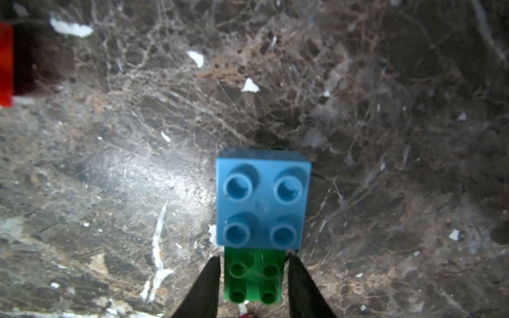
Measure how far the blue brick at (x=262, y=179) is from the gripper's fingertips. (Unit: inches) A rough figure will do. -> 2
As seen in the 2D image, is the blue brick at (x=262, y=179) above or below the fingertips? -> Above.
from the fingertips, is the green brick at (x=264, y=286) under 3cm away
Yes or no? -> Yes.
